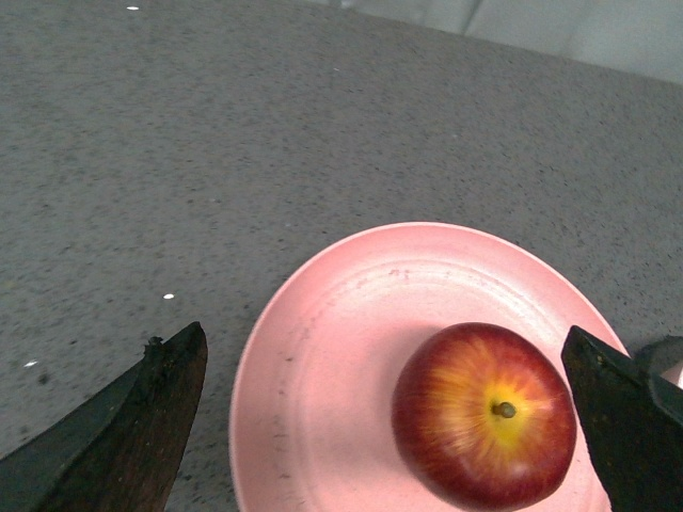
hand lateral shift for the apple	right 0.047 m
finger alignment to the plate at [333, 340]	left 0.014 m, then down 0.091 m
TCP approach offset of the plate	0.107 m
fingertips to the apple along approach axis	0.035 m
